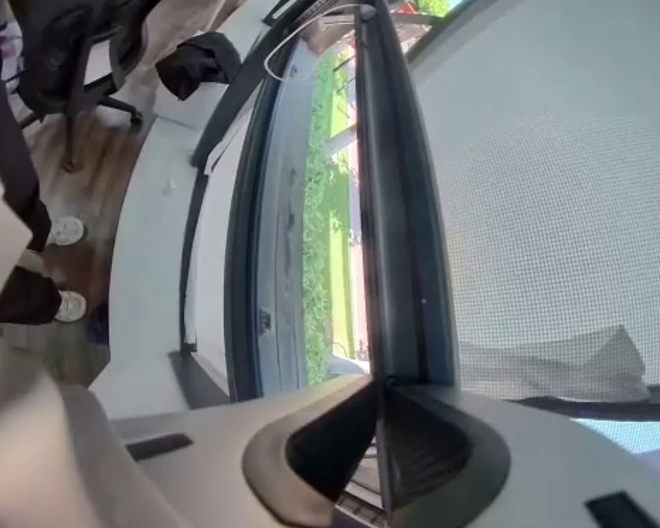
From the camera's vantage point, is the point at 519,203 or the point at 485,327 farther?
the point at 485,327

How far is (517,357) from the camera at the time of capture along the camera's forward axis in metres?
0.207

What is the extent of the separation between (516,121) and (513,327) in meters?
0.333

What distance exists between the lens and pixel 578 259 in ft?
0.500

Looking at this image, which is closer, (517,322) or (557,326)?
(557,326)

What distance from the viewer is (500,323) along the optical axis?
0.809ft

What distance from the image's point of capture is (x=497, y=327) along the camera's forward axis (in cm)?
25.0

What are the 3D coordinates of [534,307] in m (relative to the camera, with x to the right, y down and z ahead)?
(0.272, 0.060, 0.202)

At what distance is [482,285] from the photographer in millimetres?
282

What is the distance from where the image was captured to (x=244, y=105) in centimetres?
67.6

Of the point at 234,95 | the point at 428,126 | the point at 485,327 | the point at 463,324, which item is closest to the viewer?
the point at 485,327

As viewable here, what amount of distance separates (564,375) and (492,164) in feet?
1.099

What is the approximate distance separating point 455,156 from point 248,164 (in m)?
0.359

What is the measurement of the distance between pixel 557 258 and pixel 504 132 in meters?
0.225

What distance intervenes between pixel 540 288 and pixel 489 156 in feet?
0.763

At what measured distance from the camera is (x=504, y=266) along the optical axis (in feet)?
0.815

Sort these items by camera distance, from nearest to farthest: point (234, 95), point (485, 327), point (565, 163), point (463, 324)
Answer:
point (565, 163) → point (485, 327) → point (463, 324) → point (234, 95)

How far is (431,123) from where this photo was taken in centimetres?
39.5

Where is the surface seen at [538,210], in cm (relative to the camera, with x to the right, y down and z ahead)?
(28.2, -7.9, 20.2)

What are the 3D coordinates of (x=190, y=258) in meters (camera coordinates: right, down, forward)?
(-0.648, -0.028, 0.950)

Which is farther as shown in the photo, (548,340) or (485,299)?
(485,299)

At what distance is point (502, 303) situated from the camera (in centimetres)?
24.8

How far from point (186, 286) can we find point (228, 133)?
670 mm
